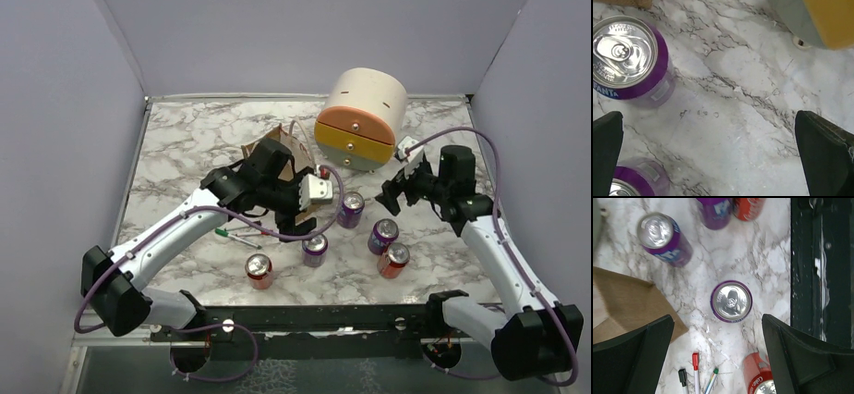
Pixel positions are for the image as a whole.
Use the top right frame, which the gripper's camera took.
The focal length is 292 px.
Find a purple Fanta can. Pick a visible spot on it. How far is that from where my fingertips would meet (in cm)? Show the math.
Where the fingertips would meet: at (709, 116), depth ≈ 14.9 cm
Purple Fanta can: at (625, 68), depth ≈ 20.6 cm
Ahead = object depth - fingertip depth = 20.6 - 14.9 = 5.7 cm
Right of the fingertips ≈ -6.2 cm
Down from the fingertips ≈ -2.7 cm
Straight-line distance = √(ahead² + right² + down²) = √(5.7² + (-6.2)² + (-2.7)²) = 8.8 cm
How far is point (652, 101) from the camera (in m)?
0.262
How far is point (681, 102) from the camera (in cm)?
31.8
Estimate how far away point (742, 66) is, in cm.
33.1
